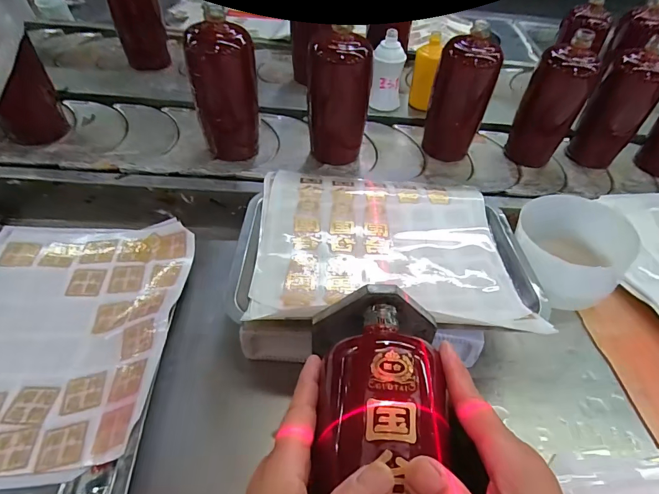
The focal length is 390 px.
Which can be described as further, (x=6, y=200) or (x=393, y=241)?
(x=6, y=200)

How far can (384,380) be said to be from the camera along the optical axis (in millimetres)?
217

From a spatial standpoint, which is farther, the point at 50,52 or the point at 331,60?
the point at 50,52

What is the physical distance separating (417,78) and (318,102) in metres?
0.234

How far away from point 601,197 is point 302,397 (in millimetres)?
511

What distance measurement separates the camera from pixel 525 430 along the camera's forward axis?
0.329 m

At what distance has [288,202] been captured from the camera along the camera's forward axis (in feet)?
1.489

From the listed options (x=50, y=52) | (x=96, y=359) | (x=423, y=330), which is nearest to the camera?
(x=423, y=330)

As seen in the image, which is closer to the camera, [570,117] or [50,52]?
[570,117]

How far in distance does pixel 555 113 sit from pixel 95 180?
62.3 centimetres

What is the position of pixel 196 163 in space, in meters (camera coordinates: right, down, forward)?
(-0.181, -0.116, 0.554)

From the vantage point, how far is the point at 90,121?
24.32 inches

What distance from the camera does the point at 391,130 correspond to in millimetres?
636

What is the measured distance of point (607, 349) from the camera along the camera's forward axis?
388 millimetres

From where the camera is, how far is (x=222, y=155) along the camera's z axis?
0.566m

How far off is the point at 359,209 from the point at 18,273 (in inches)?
14.32

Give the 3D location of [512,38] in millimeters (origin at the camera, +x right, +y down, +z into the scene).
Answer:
(550, -625, 1112)

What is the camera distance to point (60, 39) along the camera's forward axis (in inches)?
32.46

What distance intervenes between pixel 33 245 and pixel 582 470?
0.580 metres

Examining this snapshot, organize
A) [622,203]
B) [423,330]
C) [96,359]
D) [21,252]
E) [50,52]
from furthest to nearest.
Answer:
[50,52] → [622,203] → [21,252] → [96,359] → [423,330]

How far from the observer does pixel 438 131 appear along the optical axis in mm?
574

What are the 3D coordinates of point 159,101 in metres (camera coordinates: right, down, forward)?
(-0.274, -0.239, 0.661)

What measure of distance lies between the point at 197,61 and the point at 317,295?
0.327m
